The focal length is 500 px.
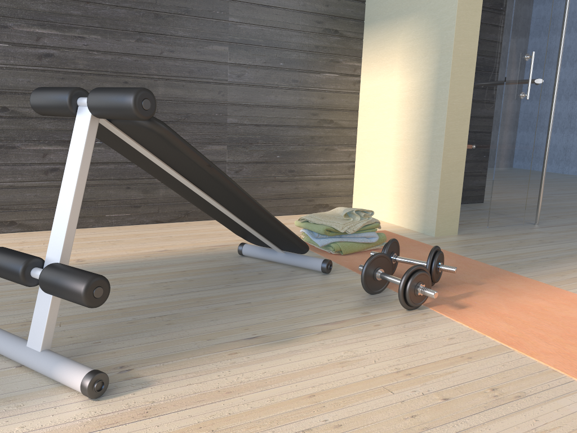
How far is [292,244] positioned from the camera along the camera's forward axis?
7.06ft

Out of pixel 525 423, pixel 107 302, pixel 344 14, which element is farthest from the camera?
pixel 344 14

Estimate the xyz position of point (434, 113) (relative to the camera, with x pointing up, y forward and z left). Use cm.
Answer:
(63, 304, -89)

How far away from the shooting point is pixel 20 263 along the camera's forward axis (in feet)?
4.30

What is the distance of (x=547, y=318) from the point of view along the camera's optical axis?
1.84 m

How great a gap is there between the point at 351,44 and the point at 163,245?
2.01 metres

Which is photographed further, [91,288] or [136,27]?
[136,27]

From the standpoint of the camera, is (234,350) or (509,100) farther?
(509,100)

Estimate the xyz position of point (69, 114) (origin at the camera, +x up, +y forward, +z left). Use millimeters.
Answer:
(282, 1383, 608)

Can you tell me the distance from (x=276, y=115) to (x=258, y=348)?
7.16 ft

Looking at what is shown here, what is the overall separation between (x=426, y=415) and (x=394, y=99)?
253cm

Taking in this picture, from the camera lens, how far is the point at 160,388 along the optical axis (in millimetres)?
1274

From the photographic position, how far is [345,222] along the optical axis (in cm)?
263

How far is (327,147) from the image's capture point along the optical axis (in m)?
3.65

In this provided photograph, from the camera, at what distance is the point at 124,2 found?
9.27ft

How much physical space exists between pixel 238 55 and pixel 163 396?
2452 mm

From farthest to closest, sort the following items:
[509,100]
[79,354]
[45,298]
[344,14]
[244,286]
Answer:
[344,14] → [509,100] → [244,286] → [79,354] → [45,298]

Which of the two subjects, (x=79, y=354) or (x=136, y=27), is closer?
(x=79, y=354)

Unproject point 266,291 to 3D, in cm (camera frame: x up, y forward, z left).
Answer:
(-30, 201, 9)

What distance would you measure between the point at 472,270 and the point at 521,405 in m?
1.21

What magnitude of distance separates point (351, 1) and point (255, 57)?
85 cm

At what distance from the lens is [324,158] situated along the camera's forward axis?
3.65m

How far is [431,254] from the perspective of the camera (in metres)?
2.06
